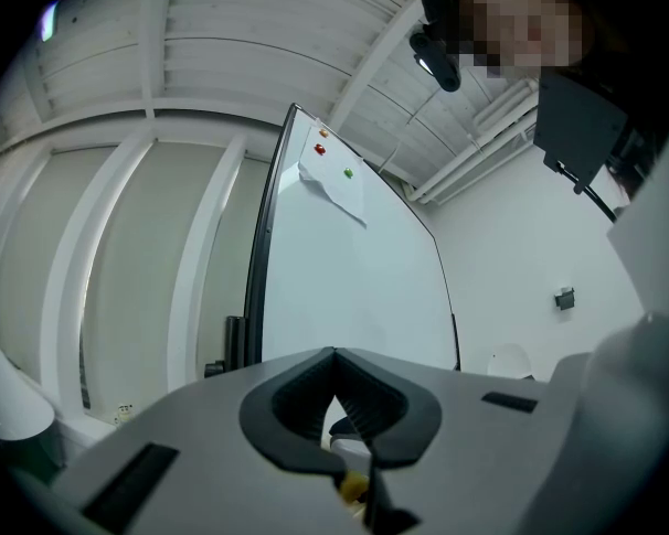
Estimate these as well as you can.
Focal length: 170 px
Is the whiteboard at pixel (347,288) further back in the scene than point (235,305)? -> no
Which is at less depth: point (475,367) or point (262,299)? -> point (262,299)
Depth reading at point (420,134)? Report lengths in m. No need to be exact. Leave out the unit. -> 1.40
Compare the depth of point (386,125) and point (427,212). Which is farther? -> point (427,212)
